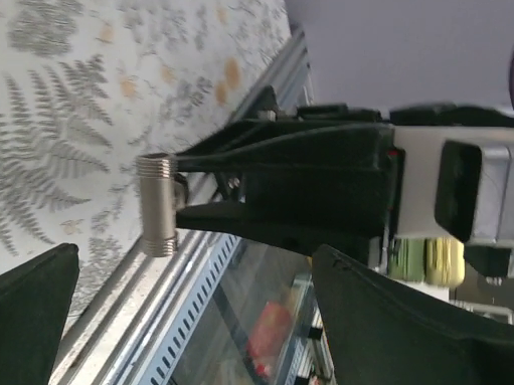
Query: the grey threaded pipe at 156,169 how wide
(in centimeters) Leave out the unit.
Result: 1.6
